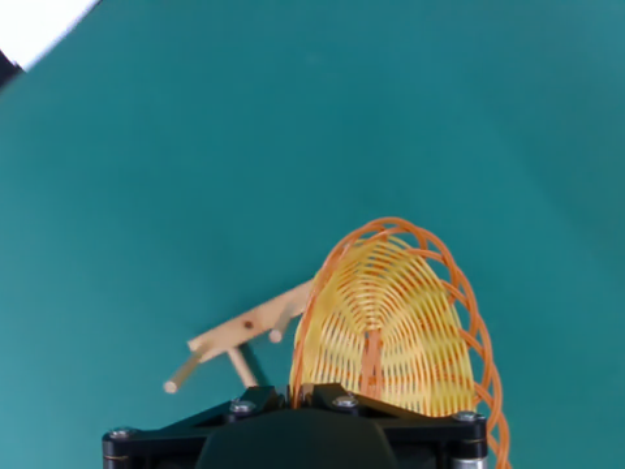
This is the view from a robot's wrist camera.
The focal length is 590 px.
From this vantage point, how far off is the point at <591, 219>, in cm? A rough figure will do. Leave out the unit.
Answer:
48
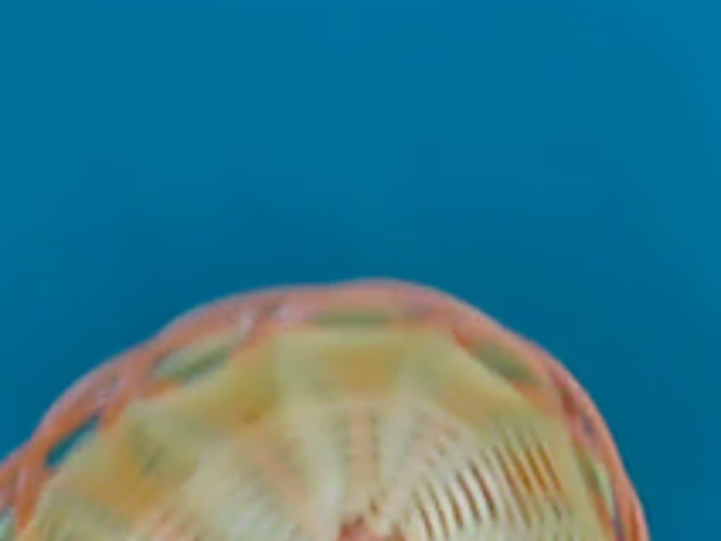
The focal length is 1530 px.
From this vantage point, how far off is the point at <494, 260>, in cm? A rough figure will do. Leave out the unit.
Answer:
36
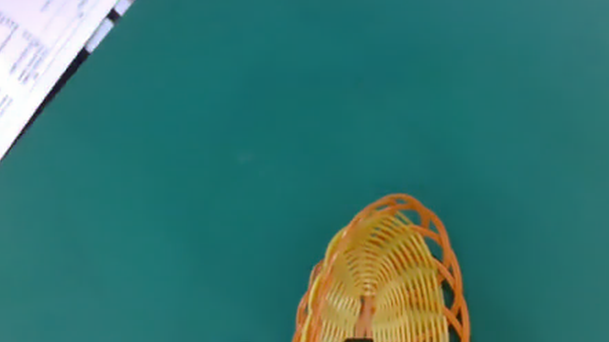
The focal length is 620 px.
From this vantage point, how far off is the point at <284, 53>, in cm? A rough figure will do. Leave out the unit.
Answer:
47
